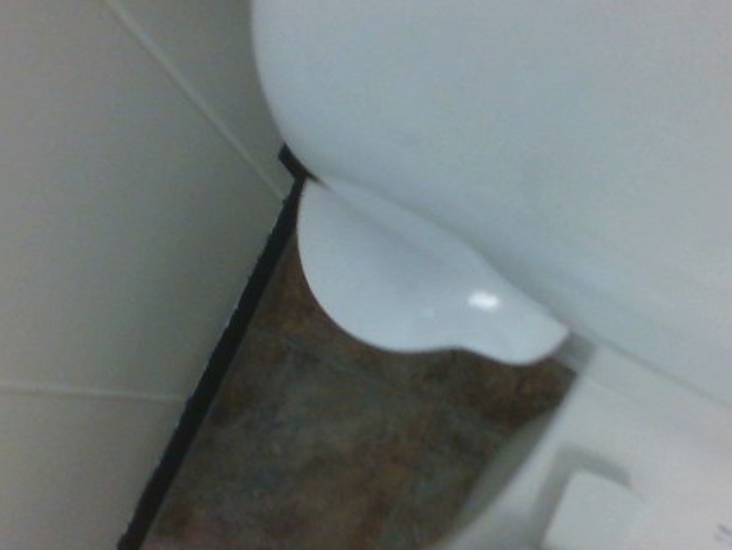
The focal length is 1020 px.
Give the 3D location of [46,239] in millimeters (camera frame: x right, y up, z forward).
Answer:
(-145, 16, 471)

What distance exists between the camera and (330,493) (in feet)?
2.83

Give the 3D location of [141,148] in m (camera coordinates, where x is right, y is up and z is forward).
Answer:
(-0.113, 0.064, 0.517)

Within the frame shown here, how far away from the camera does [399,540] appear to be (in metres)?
0.85

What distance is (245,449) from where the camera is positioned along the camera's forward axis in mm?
875

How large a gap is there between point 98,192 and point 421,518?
1.528 feet

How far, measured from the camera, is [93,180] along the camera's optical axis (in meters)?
0.49

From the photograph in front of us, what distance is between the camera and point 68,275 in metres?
0.51

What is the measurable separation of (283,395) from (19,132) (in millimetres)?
498

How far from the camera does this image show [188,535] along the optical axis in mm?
870

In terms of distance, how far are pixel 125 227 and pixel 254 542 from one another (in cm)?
40.9

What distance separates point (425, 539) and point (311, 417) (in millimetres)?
136

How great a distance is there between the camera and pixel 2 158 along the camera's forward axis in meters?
0.41

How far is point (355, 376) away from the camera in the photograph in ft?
2.87

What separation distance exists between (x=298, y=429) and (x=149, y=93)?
435 millimetres

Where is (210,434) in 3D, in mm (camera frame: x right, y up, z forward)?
(-132, -135, 880)

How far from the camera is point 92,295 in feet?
1.77
